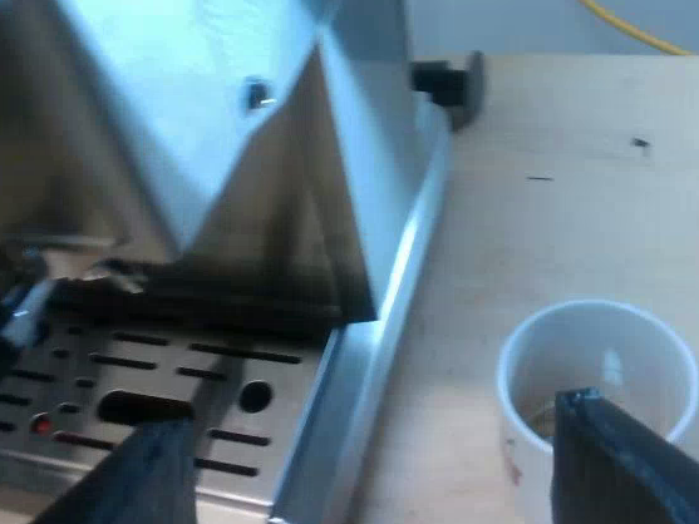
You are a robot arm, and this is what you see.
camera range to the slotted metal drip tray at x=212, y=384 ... 15.7 in
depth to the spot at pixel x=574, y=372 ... 15.2 in
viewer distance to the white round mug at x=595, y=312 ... 13.8 in
